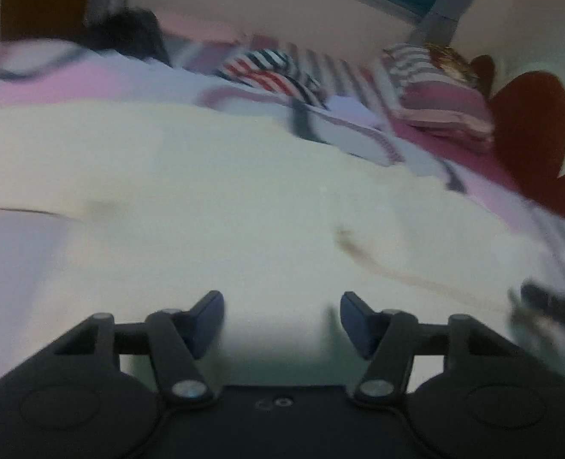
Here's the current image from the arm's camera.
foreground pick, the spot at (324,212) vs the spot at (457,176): The spot at (324,212)
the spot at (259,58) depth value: 79 cm
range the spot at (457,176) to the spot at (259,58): 64 cm
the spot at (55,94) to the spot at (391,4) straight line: 187 cm
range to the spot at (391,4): 143 cm
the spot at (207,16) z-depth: 145 cm
